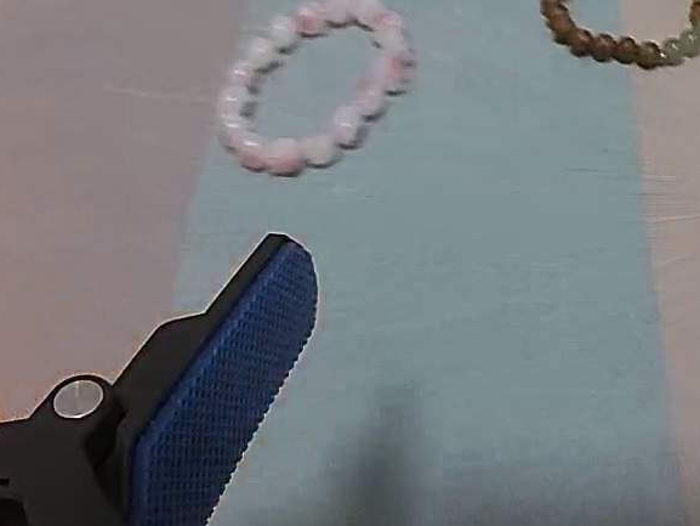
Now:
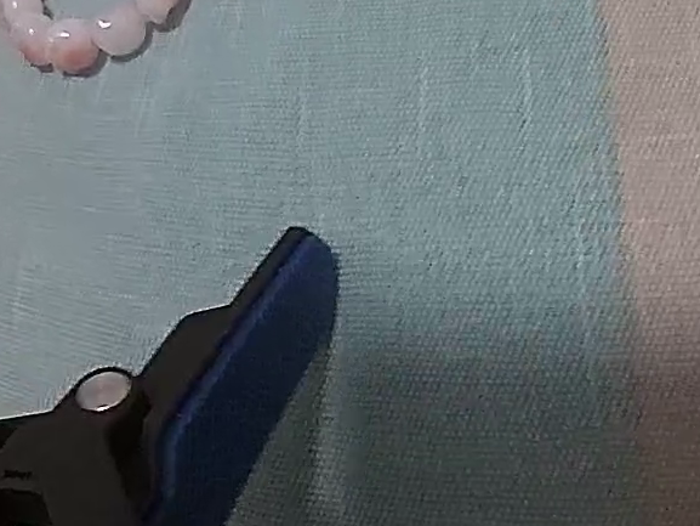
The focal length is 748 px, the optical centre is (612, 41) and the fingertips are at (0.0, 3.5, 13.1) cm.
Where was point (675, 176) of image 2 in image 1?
[679, 237]
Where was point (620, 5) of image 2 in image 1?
[648, 140]
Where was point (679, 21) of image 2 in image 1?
[683, 149]
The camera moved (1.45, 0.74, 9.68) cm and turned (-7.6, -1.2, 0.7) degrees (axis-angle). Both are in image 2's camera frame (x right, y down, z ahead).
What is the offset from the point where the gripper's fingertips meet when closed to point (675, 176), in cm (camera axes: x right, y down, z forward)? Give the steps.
In image 1: (679, 237)
Lens distortion: too large to triangulate
Depth by eye ≈ 11.9 cm
Right of the camera = (x - centre x) × depth / focal length = (675 - 612) × 11.9 / 748 = 1.0 cm
Down from the camera = (y - centre y) × depth / focal length = (176 - 41) × 11.9 / 748 = 2.1 cm
From the fingertips = (right, down, depth) - fingertips = (1.0, 2.1, 11.9) - (0.0, 3.5, 13.1) = (1.0, -1.4, -1.2) cm
Would closing now pinch that exact spot? maybe
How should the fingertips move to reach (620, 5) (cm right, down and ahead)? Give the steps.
In image 1: (648, 140)
Lens distortion: small
Corrected for the turn = (648, 140) rotated by (7.6, 1.2, -0.7) degrees = (664, 40)
Disparity in x = 664 - 620 = 44 px
Pixels from centre = 664 - 612 = 52 px
Depth = (focal length × move right - pixels from centre × move ahead) / disparity = (748 × 1.45 - 52 × 9.68) / 44 = (1084.6 - 503.36) / 44 = 581.24 / 44 = 13.2 cm
Right of the camera = (x - centre x) × depth / focal length = (620 - 612) × 13.2 / 748 = 0.1 cm
Down from the camera = (y - centre y) × depth / focal length = (5 - 41) × 13.2 / 748 = -0.6 cm
From the fingertips = (right, down, depth) - fingertips = (0.1, -0.6, 13.2) - (0.0, 3.5, 13.1) = (0.1, -4.1, 0.1) cm
Would closing now pinch that exact spot? no
